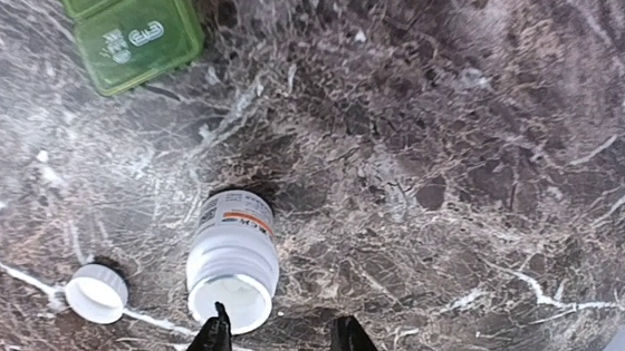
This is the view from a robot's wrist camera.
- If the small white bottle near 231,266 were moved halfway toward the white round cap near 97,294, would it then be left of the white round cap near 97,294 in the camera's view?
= no
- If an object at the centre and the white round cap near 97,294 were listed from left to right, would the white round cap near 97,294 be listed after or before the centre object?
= before
